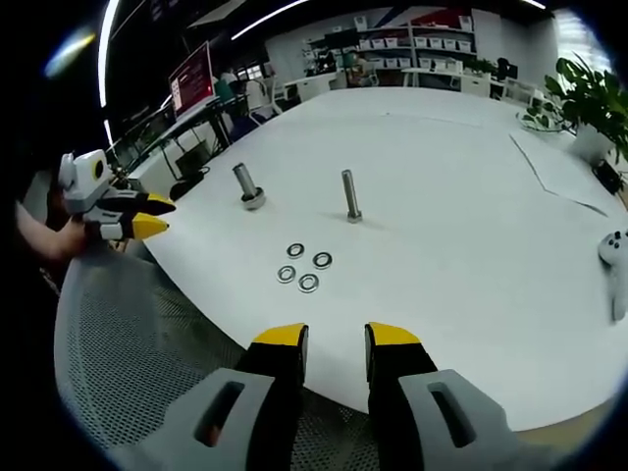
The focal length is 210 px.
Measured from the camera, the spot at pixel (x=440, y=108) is 48.8 cm away.
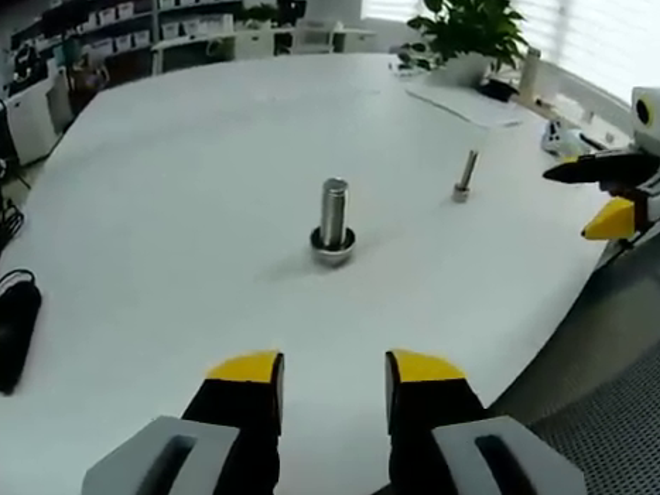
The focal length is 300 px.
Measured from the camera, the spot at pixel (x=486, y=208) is 31.7 cm away.
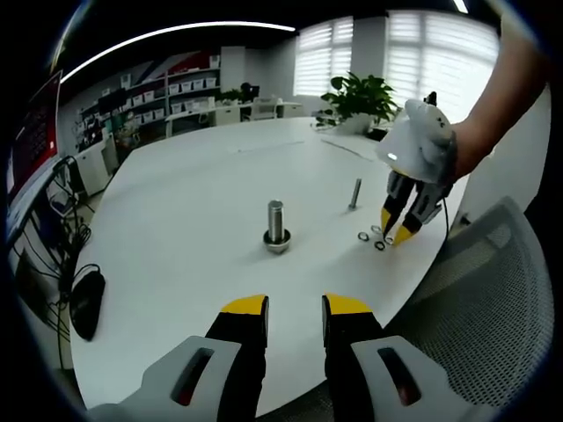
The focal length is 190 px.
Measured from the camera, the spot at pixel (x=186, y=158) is 52.7 cm away.
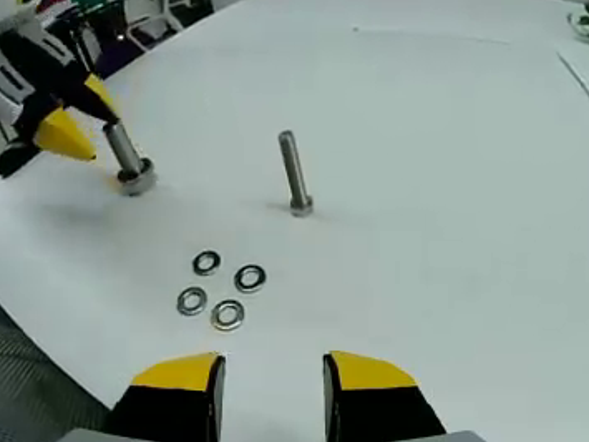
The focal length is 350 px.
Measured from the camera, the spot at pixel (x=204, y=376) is 9.3 cm away.
